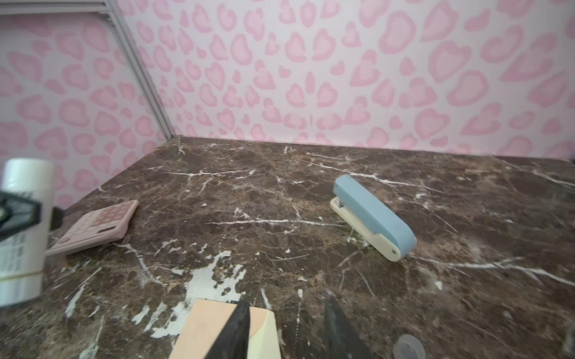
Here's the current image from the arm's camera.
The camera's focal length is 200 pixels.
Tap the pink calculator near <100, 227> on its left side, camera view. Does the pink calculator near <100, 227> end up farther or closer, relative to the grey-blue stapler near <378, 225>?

closer

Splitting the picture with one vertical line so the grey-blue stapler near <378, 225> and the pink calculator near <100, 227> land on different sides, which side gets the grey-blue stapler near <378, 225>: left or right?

right

